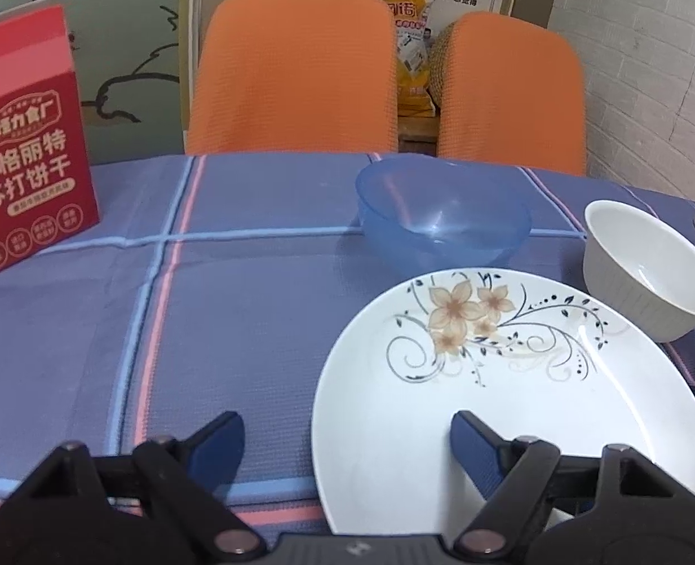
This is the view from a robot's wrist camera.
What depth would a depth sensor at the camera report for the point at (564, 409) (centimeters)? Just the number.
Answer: 16.9
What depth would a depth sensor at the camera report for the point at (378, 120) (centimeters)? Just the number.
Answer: 69.5
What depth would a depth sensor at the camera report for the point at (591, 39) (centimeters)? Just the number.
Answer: 87.4
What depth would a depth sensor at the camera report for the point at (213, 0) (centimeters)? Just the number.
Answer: 78.4
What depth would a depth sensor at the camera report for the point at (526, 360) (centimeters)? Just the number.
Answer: 18.6
